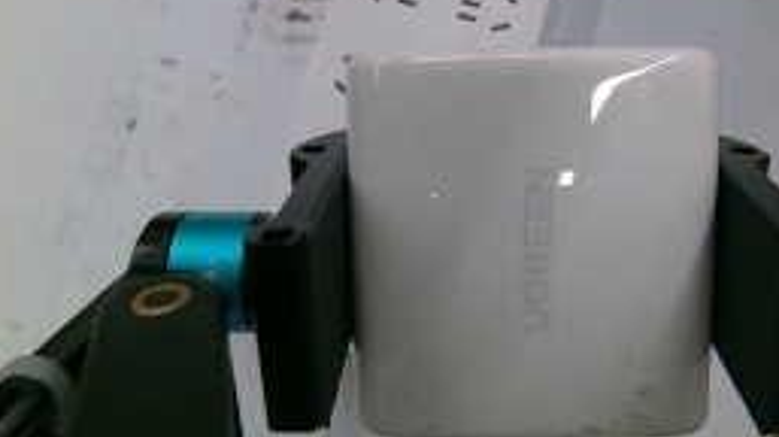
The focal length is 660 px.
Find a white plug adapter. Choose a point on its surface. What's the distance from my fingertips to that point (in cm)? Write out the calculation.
Where the fingertips would meet: pixel (520, 216), depth ≈ 11.4 cm
White plug adapter: pixel (531, 156), depth ≈ 8.7 cm
Forward = object depth - fingertip depth = 8.7 - 11.4 = -2.7 cm
Right of the fingertips ≈ -0.1 cm
Down from the fingertips ≈ -1.0 cm
Straight-line distance = √(forward² + right² + down²) = √((-2.7)² + (-0.1)² + (-1.0)²) = 2.9 cm
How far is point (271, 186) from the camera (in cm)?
28.1
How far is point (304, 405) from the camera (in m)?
0.079
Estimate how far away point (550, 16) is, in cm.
29.9
